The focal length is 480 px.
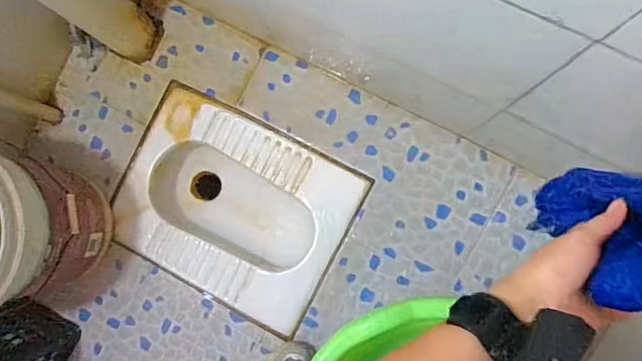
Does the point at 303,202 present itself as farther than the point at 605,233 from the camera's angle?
Yes

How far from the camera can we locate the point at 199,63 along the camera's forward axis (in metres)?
1.092

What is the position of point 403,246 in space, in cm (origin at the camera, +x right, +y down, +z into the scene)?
(17.7, 14.4, 103.2)

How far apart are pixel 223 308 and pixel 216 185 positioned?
339 millimetres

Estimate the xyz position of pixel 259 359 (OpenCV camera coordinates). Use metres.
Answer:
(-0.139, 0.406, 1.050)

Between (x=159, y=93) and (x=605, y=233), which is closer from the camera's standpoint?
(x=605, y=233)

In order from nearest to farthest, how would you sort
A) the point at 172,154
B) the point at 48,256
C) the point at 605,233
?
the point at 605,233
the point at 48,256
the point at 172,154

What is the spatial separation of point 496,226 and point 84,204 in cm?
86.2

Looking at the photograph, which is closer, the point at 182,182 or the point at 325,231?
the point at 325,231

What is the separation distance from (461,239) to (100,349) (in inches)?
33.79

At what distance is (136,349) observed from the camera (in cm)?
107.5

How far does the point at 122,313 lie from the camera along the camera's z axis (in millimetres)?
1079

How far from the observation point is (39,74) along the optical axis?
1.047 metres

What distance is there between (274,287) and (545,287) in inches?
30.33

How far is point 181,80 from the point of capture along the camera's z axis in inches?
43.04

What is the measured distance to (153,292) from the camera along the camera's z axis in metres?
1.080

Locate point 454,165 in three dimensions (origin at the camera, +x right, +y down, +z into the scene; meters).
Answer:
(0.282, -0.030, 1.018)

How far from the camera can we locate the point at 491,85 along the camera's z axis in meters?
0.981

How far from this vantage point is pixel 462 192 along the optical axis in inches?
40.18

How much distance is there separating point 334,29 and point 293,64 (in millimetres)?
117

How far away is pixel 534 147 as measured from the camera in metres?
0.997

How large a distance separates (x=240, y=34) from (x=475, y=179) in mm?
604

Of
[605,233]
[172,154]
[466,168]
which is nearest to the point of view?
[605,233]
